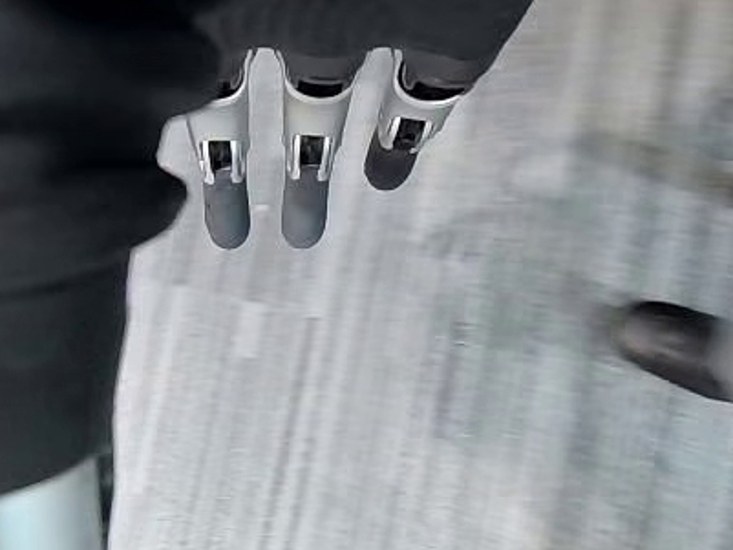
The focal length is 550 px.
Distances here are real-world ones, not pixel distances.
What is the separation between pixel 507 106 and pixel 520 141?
3.8cm

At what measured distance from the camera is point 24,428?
52 mm

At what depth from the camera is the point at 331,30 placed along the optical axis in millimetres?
83

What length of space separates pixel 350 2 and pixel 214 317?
2.014 feet

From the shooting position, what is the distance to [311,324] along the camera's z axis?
619 mm

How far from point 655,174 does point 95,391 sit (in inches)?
22.46

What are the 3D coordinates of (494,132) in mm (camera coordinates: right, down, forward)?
(125, -144, 579)

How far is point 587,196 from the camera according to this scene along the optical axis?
0.555 metres

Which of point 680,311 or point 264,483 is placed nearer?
point 680,311

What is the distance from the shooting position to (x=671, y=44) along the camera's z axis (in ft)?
1.786

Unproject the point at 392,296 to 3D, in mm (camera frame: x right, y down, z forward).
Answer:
(24, 23, 596)

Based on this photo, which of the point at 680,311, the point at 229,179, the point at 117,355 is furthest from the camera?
the point at 680,311

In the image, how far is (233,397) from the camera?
64.3 cm

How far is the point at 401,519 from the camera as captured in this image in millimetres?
581

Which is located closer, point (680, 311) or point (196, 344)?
point (680, 311)

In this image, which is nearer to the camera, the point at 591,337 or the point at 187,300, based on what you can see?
the point at 591,337

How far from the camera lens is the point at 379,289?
0.601 meters

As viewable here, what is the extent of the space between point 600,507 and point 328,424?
259 millimetres

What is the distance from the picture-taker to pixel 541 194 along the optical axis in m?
0.565

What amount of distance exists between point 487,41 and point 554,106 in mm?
511

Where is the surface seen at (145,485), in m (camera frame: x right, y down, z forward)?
(-0.281, 0.268, 0.674)

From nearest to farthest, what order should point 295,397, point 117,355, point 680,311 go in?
point 117,355 < point 680,311 < point 295,397

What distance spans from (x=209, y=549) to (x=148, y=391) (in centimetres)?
20.0
